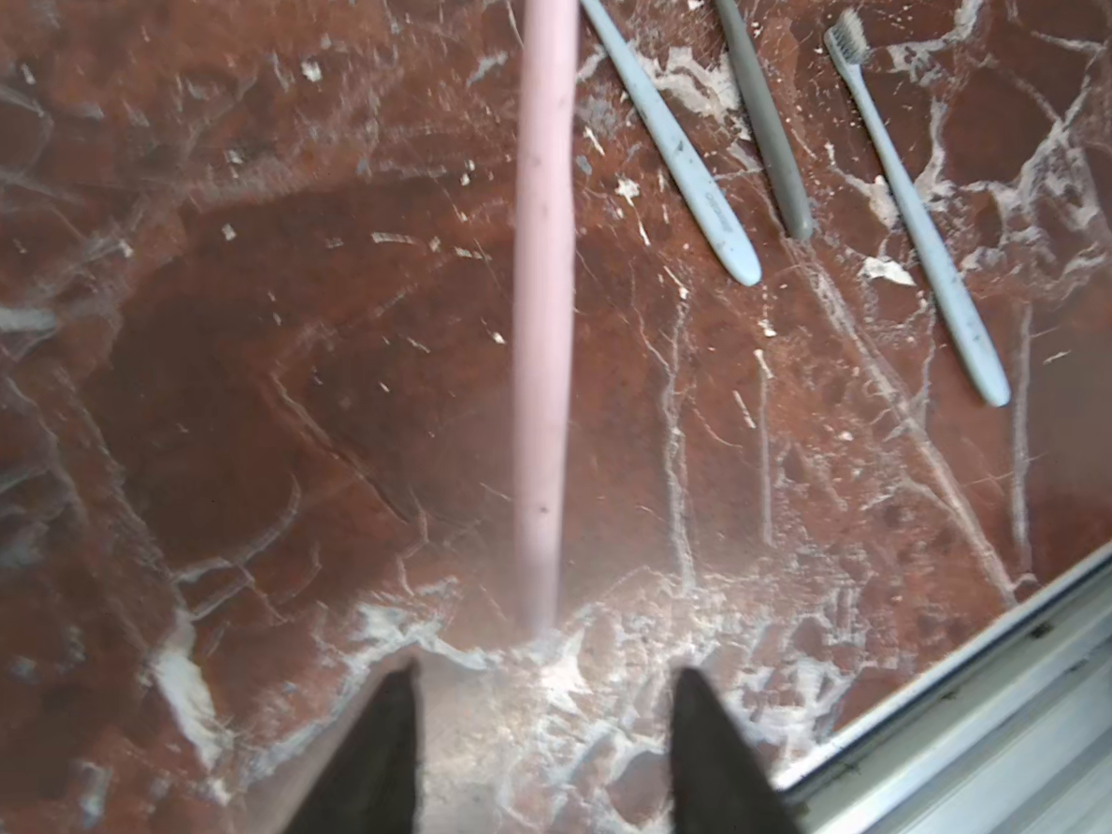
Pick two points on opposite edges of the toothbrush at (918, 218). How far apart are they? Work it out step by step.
Physical size: about 18.3 cm
Endpoints: (837, 20), (996, 406)
Size in pixels = sqrt((996 - 837)^2 + (406 - 20)^2) = 417 px
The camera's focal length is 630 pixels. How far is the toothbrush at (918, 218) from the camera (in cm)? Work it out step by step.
Depth = focal length * physical size / size in pixels = 630 * 18.3 / 417 = 27.6 cm
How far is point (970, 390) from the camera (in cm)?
29.4
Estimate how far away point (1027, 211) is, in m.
0.327
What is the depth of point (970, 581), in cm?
27.6
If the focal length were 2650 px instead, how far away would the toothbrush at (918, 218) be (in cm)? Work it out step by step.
Depth = focal length * physical size / size in pixels = 2650 * 18.3 / 417 = 116.3 cm
